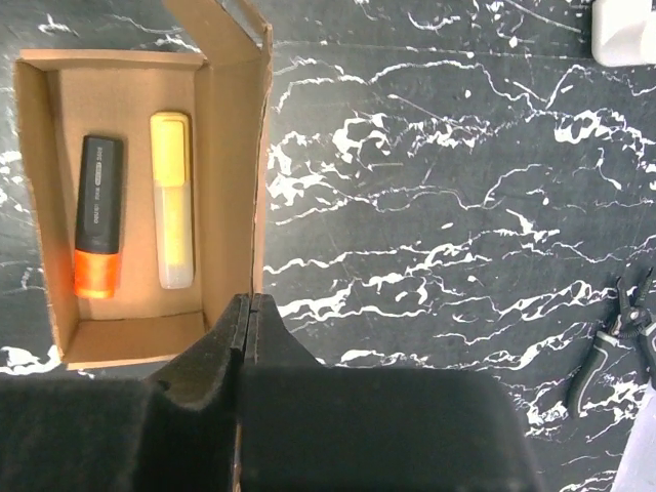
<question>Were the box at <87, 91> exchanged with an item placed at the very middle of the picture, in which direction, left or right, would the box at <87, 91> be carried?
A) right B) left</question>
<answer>A</answer>
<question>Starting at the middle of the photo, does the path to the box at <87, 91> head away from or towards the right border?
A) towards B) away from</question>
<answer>B</answer>
